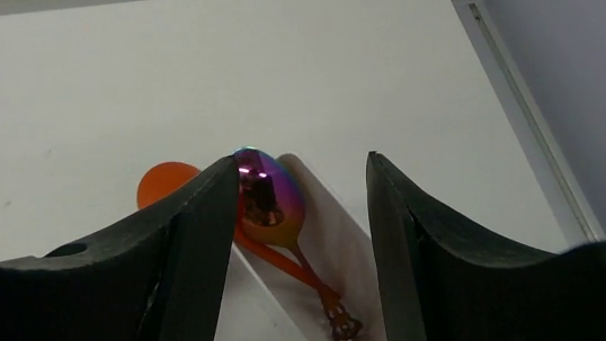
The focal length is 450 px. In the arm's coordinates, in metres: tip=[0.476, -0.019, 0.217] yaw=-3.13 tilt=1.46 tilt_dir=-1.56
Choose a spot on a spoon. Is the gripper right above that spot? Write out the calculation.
Spoon: at (269, 197)
Where the gripper would land: (294, 234)
Offset right in the image ≈ -0.012 m
Offset up in the image ≈ 0.012 m
Image right, in the arm's axes = (cos(yaw), sin(yaw)) = (cos(-3.13), sin(-3.13)) = (-1.000, -0.012)
Image up, in the arm's axes = (-sin(yaw), cos(yaw)) = (0.012, -1.000)
Move = offset right * image right + offset up * image up = -0.012 * (-1.000, -0.012) + 0.012 * (0.012, -1.000) = (0.012, -0.012) m
Goal = tip + move = (0.476, -0.019) + (0.012, -0.012) = (0.488, -0.031) m
Distance to move = sqrt(0.012^2 + (-0.012)^2) = 0.017 m
Lined up (within 0.02 m)? 0.017 < 0.02, so yes
